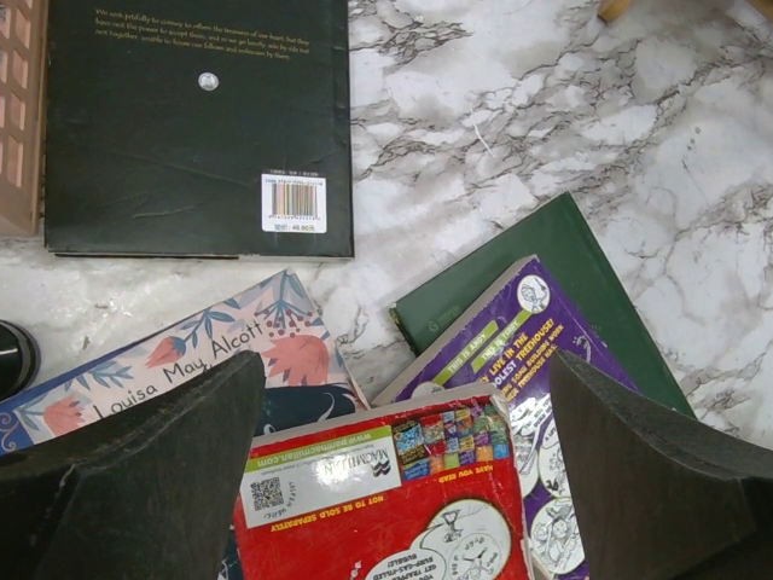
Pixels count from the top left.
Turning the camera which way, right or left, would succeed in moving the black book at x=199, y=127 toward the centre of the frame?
Left
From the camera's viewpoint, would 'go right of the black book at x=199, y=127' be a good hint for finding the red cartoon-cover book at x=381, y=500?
Yes
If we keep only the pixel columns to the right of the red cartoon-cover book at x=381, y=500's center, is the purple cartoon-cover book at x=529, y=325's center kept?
Yes
